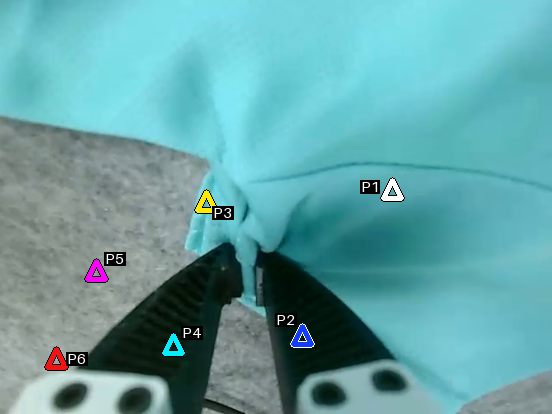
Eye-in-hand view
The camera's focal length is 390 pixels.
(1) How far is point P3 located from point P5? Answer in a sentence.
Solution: Taking depth into account, point P3 and point P5 are 5.1 centimeters apart.
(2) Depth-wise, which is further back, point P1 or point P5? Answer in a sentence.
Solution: Of the two, point P1 and point P5, the farther is point P5.
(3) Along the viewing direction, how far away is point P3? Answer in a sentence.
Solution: Relative to the camera, point P3 sits at a depth of 11.4 centimeters.
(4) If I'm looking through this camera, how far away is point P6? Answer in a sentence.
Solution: Point P6 sits 16.8 centimeters from the camera.
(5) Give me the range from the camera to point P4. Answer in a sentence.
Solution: The distance from the camera to point P4 comes out to 8.7 centimeters.
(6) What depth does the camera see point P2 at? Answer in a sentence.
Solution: The scene depth at point P2 is 9.0 centimeters.
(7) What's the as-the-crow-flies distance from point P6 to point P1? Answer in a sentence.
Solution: A straight line from point P6 to point P1 would be 15.5 centimeters long.
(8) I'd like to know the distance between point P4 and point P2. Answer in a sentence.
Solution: Point P2 lies at a distance from point P4 of about 2.9 centimeters.
